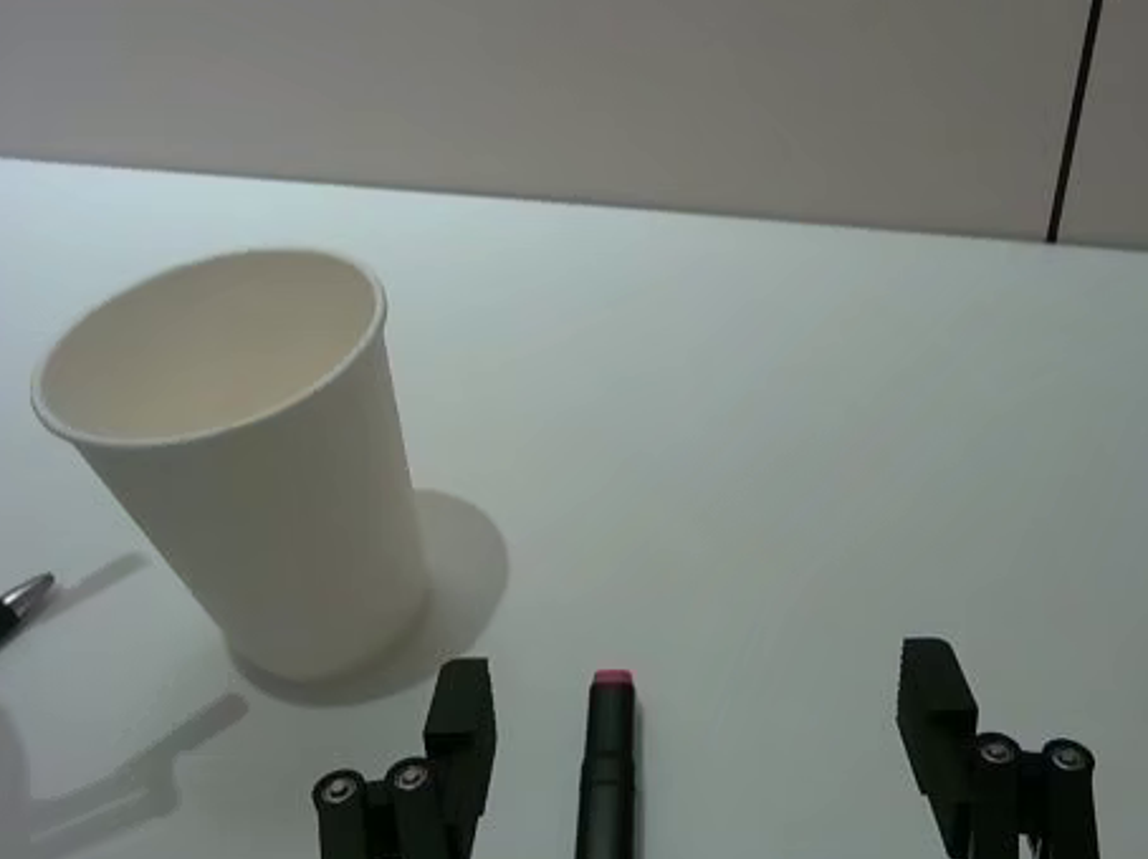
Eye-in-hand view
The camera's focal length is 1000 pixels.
Prompt: Please work out how wide the holder located at (276, 466) is.
Response: Looks like 0.081 meters.

Prompt: how far is it the pen located at (605, 794) to the holder located at (276, 466)
Response: The distance is about 0.120 meters.

Prompt: Need the holder located at (276, 466)'s length.
Response: Best guess, 0.131 meters.

Prompt: The pen located at (605, 794) is how far from the camera?
Response: 0.262 meters or so.

